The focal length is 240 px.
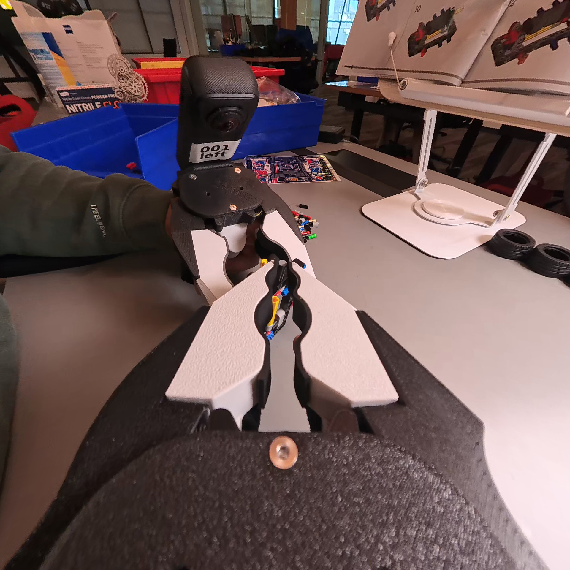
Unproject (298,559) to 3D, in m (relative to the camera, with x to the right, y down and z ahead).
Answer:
(0.002, 0.043, 0.037)

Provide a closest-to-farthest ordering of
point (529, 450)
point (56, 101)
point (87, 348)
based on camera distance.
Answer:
1. point (529, 450)
2. point (87, 348)
3. point (56, 101)

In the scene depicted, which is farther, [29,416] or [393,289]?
[393,289]

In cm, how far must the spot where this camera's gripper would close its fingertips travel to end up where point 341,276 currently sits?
15.7

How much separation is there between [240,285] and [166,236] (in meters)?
0.207

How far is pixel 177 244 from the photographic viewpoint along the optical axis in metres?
0.180

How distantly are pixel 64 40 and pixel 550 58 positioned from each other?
4.206ft

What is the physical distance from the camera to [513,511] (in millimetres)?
145

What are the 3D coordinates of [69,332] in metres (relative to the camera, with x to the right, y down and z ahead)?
(-0.212, 0.047, 0.235)

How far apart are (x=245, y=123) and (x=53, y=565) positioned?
0.203m

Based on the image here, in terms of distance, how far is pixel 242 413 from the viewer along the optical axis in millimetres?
73

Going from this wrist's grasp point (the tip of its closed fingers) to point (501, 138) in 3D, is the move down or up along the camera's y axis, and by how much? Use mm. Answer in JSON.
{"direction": "up", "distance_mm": 877}

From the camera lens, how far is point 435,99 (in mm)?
298

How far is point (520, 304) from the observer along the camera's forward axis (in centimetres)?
26.2

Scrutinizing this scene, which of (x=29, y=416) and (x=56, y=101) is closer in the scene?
(x=29, y=416)

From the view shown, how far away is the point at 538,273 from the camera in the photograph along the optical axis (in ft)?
0.972

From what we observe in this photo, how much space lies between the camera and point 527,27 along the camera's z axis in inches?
8.88

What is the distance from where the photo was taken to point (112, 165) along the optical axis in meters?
0.544

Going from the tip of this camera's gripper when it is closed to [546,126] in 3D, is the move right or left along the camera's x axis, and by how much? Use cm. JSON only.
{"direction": "right", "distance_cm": 25.6}

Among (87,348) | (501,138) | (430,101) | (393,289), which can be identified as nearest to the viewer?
(87,348)

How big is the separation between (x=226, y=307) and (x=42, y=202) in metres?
0.294

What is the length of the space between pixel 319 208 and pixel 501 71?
248mm

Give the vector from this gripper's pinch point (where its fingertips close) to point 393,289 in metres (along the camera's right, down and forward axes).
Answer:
(0.127, 0.019, 0.126)

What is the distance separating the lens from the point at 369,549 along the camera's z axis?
38 millimetres

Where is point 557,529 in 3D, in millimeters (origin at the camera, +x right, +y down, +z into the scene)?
(160, 143, 140)

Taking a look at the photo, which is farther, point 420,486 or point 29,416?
point 29,416

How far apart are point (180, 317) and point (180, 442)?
0.706 ft
